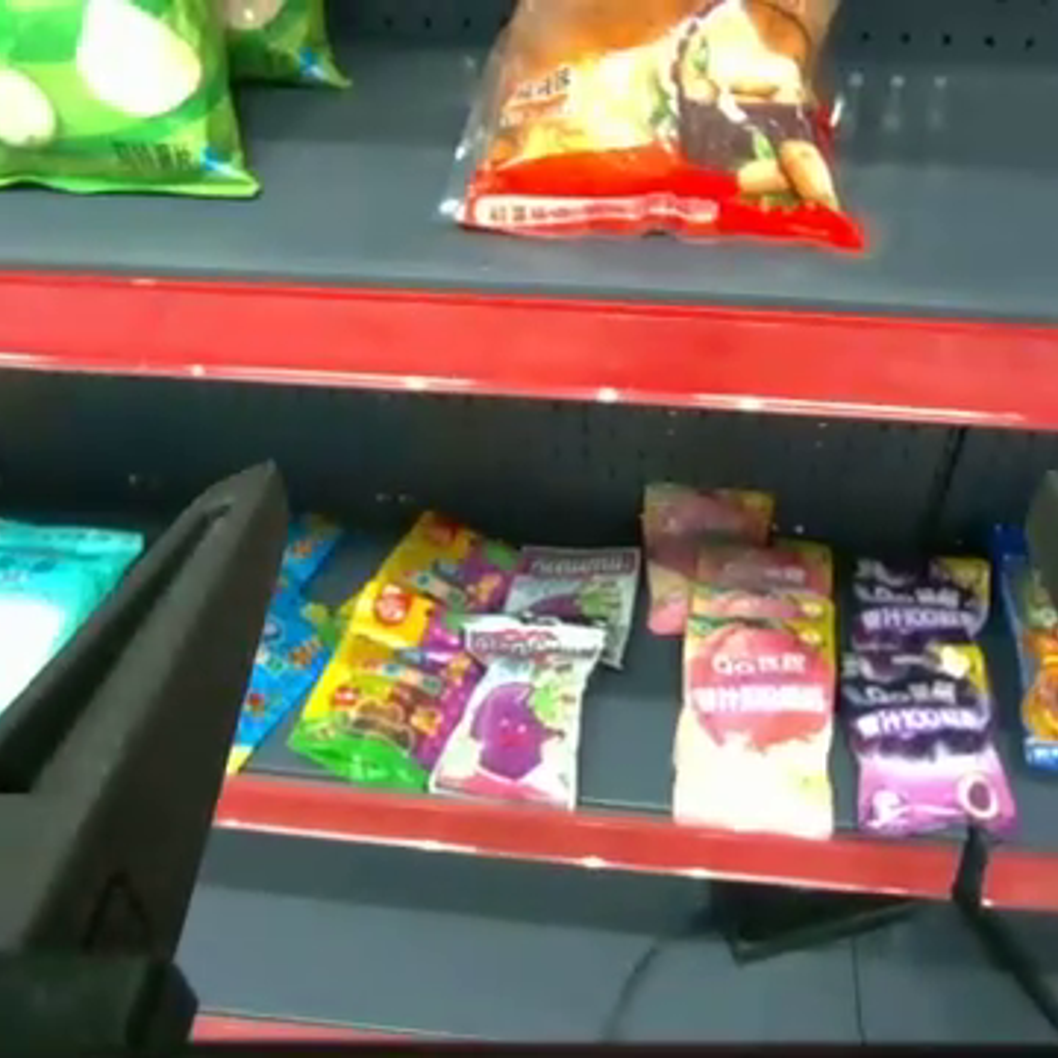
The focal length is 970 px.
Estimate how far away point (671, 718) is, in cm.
73.6
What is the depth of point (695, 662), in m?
0.73
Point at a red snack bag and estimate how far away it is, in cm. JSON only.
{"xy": [653, 119], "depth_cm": 40.9}
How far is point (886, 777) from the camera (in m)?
0.68
